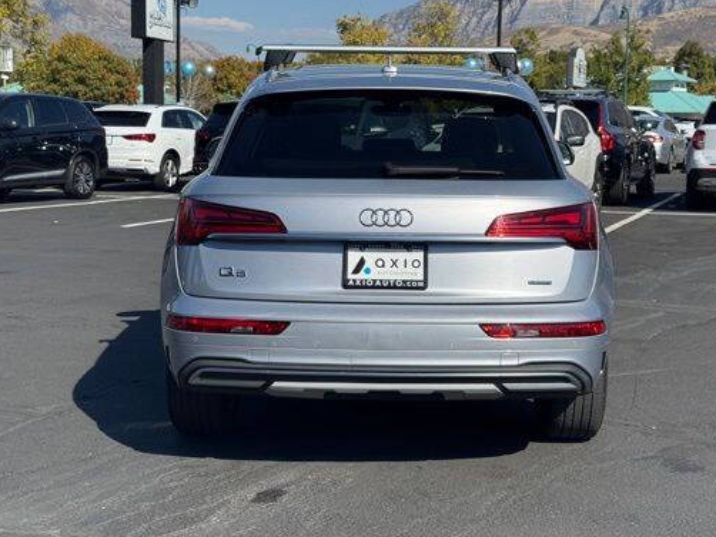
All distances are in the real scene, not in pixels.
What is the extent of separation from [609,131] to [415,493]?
15.0 meters

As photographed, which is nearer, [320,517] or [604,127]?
[320,517]

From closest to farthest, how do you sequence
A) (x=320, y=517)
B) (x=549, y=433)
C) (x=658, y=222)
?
1. (x=320, y=517)
2. (x=549, y=433)
3. (x=658, y=222)

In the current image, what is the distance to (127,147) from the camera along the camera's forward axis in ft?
77.1

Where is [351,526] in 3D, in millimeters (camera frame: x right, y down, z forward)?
(-24, 971, 4732)

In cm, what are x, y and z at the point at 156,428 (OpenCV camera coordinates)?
(-99, 78, 619)

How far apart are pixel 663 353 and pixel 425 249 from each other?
3.61 m

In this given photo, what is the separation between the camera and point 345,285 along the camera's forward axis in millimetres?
5045

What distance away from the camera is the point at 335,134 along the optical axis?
17.9 feet

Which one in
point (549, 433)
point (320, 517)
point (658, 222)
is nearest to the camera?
point (320, 517)

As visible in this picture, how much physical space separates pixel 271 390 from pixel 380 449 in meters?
0.89

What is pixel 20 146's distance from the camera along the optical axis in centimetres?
2005

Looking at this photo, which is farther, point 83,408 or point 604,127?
point 604,127

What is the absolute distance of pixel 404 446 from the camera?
5887mm

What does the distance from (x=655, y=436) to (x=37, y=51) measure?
5559 centimetres

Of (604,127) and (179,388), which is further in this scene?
(604,127)

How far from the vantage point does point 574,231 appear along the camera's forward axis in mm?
5125

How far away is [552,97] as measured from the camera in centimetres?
1846

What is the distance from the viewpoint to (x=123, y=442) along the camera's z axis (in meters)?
5.94

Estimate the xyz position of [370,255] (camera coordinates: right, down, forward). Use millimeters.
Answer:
(49, -51, 5027)

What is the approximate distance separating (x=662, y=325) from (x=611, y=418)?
2978 millimetres

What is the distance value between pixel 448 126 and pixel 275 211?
963 mm

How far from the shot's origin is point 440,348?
4.98 metres
